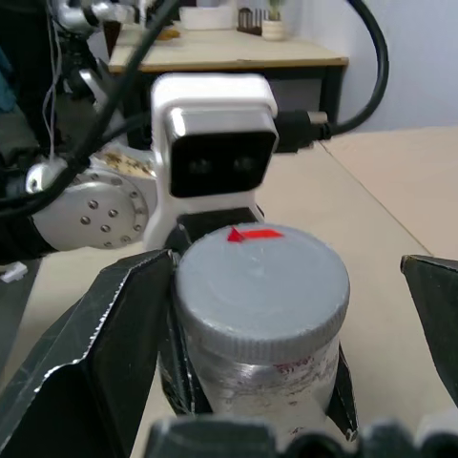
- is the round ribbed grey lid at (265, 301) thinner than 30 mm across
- No
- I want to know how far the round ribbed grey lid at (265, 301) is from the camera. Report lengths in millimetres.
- 91 mm
